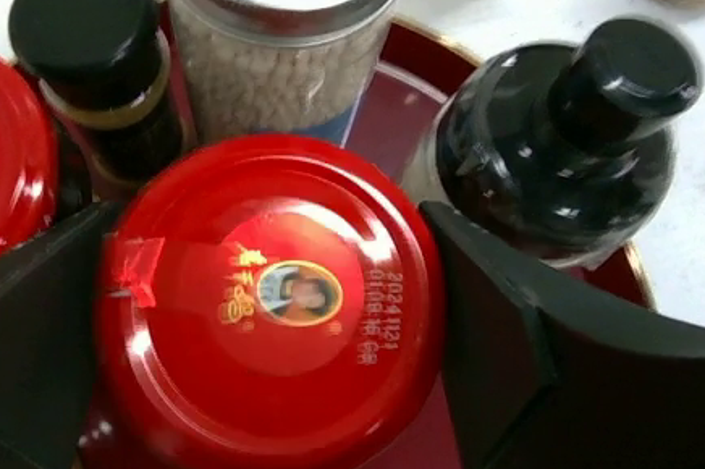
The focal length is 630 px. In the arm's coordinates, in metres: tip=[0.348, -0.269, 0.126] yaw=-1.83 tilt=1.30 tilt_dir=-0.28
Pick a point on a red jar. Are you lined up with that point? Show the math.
Red jar: at (267, 301)
Going straight down, the gripper lands at: (267, 216)
Gap right in the picture ≈ -0.001 m
Gap up in the picture ≈ -0.025 m
Picture right, in the arm's axes = (cos(yaw), sin(yaw)) = (cos(-1.83), sin(-1.83)) = (-0.256, -0.967)
Picture up, in the arm's axes = (-sin(yaw), cos(yaw)) = (0.967, -0.256)
Move = gap right · picture right + gap up · picture up = -0.001 · (-0.256, -0.967) + (-0.025) · (0.967, -0.256) = (-0.024, 0.007) m
New position = tip + move = (0.348, -0.269) + (-0.024, 0.007) = (0.324, -0.262) m
Length of the move = √((-0.024)² + 0.007²) = 0.025 m
Lined up (within 0.02 m)? 0.025 ≥ 0.02, so no
